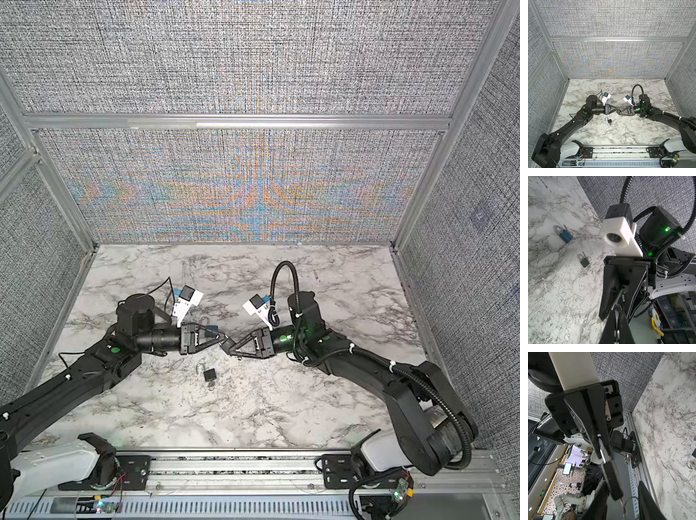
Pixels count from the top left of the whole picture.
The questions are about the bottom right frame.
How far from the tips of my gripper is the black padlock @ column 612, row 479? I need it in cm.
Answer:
2.8 cm.
